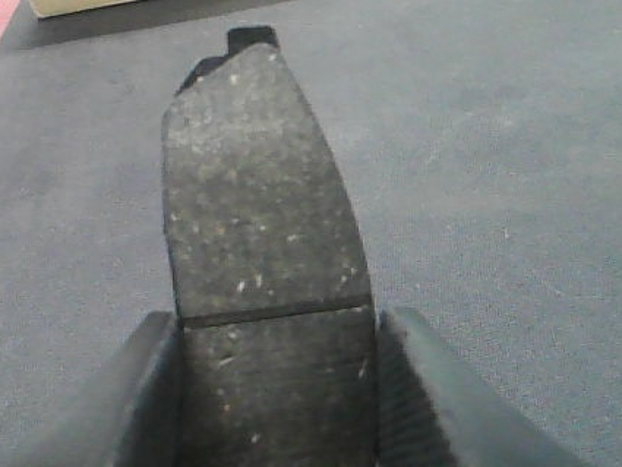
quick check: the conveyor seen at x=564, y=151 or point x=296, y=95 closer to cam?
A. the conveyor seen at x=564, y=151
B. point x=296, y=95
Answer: B
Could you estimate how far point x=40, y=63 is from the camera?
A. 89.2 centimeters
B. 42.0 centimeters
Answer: A
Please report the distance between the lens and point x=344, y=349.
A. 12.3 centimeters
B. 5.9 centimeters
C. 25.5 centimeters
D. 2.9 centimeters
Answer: A
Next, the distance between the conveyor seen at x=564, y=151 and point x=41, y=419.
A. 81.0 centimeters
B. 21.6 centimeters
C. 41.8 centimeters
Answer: C
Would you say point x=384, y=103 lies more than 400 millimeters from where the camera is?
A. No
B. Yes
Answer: B
